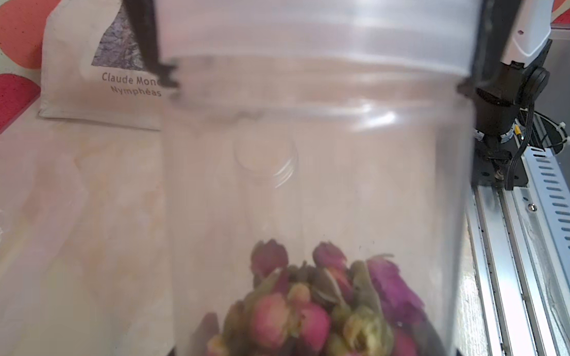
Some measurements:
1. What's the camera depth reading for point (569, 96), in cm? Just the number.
51.0
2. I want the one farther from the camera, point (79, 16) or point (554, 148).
point (79, 16)
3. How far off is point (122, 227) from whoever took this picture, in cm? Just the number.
45.4
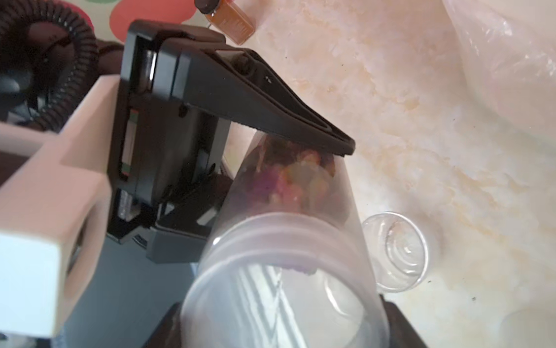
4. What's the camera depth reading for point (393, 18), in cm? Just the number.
44.5
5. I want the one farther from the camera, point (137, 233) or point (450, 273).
point (450, 273)
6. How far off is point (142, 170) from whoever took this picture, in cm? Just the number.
14.5
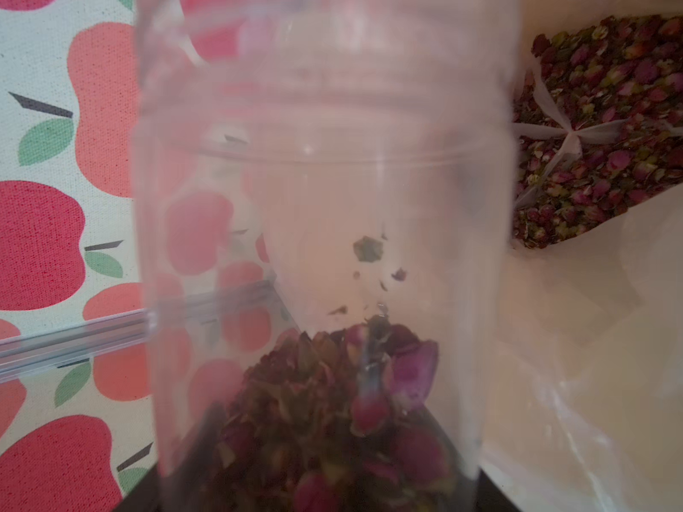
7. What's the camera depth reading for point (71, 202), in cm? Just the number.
32.3
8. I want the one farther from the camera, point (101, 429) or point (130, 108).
point (101, 429)
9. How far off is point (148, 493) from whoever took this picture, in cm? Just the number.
5.7
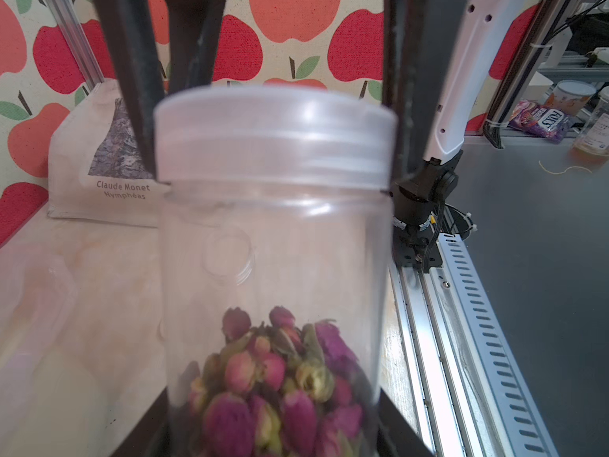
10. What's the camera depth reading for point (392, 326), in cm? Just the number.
38.9
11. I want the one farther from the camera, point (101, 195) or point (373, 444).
point (101, 195)
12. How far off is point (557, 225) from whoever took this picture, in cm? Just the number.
52.7
